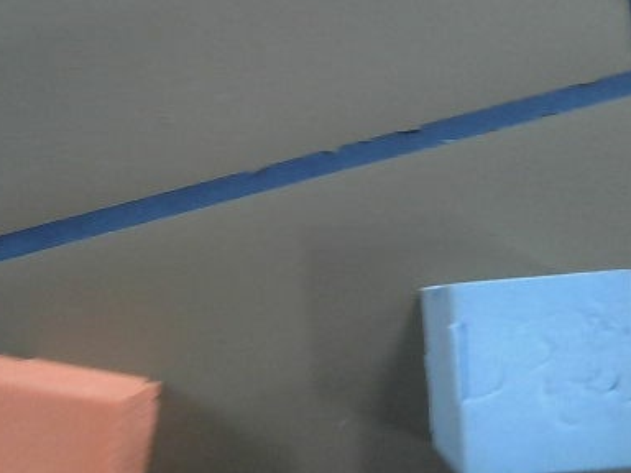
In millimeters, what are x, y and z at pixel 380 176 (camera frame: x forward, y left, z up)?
(302, -26, 24)

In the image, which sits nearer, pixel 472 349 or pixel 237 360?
pixel 472 349

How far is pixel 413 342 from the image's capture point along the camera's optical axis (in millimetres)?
297

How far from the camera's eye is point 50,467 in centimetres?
23.5

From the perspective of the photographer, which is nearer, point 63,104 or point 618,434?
point 618,434

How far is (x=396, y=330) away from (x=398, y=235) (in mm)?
37

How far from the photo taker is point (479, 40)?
30.6 centimetres

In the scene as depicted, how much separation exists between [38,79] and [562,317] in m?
0.216

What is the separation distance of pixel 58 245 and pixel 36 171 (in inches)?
1.20

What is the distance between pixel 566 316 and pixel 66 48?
0.700 feet

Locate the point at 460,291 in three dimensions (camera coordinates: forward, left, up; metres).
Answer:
(0.238, -0.045, -0.017)

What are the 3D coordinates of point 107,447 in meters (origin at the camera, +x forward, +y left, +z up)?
(0.236, 0.064, -0.065)

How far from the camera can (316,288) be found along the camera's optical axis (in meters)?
0.298

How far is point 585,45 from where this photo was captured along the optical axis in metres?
0.306

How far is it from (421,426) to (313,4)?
0.565 ft

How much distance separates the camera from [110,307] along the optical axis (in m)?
0.296

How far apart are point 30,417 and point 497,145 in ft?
0.644

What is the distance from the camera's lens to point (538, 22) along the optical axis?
30.7cm

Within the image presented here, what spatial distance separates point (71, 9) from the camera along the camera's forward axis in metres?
0.305

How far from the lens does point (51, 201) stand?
0.299 meters
